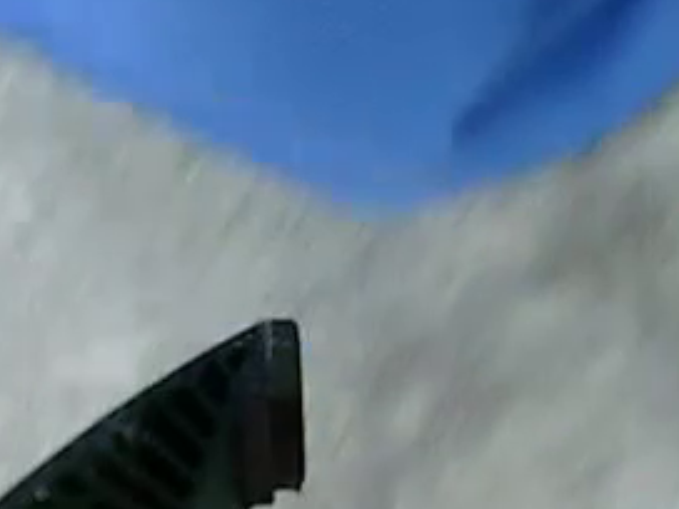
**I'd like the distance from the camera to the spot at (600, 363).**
About 0.209m.

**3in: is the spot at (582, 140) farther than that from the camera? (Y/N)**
Y

